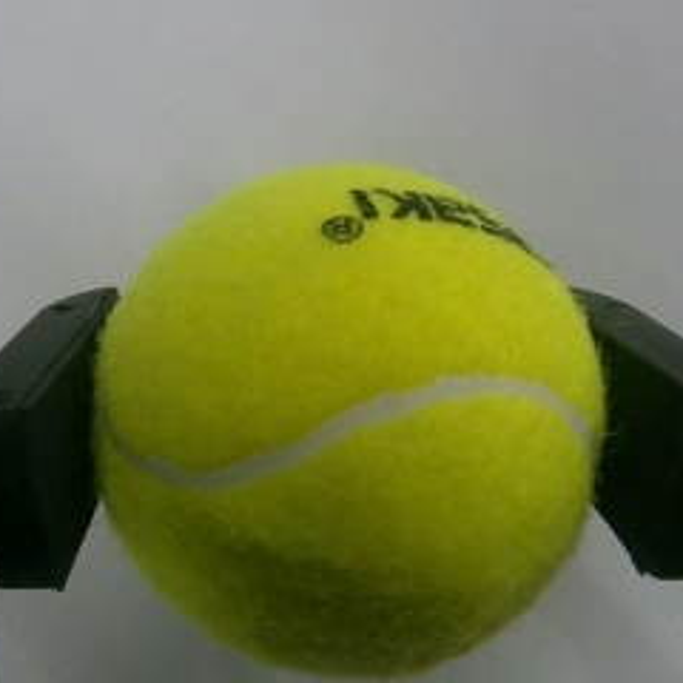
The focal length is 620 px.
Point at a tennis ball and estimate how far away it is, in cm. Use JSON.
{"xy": [348, 385], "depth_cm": 6.1}
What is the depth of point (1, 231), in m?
0.141
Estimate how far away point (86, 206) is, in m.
0.141
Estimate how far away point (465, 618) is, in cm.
6.5
